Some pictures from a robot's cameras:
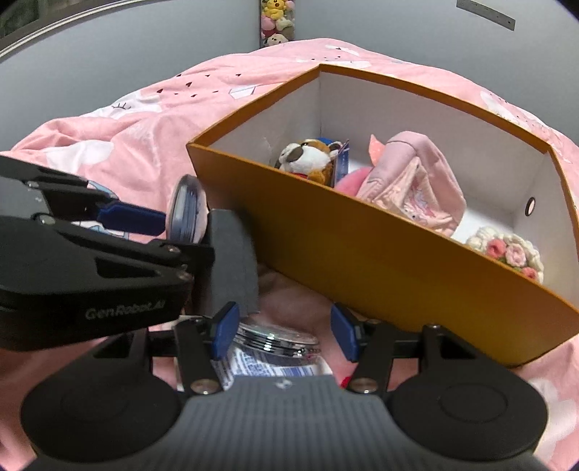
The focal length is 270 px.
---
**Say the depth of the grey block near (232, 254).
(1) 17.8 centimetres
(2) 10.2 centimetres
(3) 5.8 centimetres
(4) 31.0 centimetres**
1

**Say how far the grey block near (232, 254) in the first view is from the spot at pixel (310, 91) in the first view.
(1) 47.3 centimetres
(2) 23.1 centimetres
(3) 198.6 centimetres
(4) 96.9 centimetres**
2

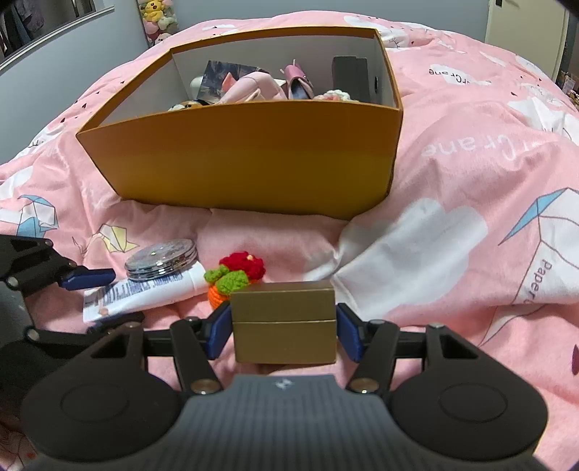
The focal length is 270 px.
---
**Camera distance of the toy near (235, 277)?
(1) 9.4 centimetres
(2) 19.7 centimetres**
2

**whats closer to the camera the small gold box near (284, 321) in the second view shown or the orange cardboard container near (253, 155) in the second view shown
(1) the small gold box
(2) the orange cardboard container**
1

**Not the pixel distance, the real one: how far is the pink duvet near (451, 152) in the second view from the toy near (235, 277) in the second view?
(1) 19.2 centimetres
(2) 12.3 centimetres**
1

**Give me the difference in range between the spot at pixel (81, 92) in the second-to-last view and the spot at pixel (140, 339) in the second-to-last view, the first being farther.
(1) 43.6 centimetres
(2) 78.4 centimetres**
2

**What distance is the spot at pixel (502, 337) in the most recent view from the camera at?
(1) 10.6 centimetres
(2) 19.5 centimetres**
1

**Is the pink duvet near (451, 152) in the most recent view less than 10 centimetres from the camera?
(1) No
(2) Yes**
1

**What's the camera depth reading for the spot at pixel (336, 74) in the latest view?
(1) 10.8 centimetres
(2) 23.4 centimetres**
2

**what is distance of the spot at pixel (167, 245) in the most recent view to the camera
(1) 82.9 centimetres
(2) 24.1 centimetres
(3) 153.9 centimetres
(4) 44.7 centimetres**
2

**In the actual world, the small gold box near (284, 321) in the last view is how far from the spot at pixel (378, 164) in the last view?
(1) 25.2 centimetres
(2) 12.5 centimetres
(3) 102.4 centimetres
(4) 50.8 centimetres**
2

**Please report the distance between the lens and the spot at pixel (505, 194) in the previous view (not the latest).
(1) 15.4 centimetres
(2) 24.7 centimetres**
2

